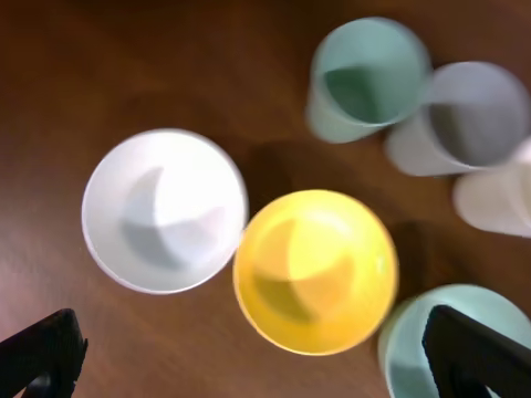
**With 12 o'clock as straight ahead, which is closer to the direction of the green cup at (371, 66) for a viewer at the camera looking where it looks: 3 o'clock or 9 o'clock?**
3 o'clock

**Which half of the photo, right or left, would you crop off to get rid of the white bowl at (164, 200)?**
left

